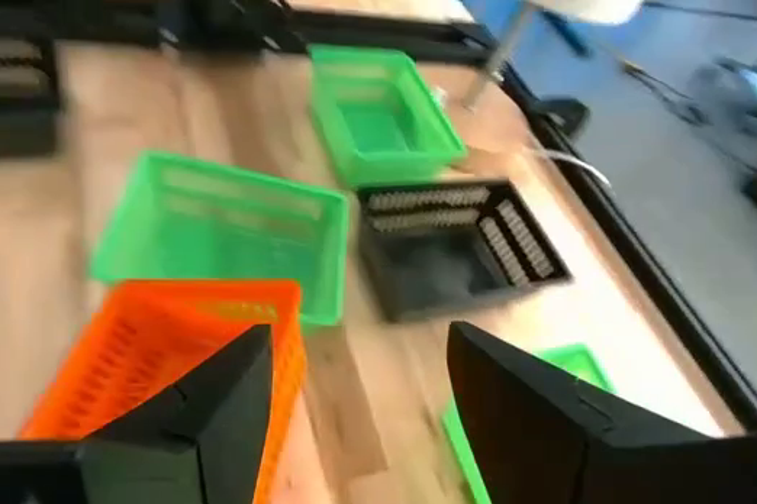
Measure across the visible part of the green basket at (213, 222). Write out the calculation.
Actual size ≈ 15.2 cm
Edge pixels: (113, 212), (344, 262)
Size in pixels = √((344 − 113)² + (262 − 212)²) = 236 px
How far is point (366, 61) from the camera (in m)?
0.48
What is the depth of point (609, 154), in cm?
214.7
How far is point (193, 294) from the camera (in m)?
0.25
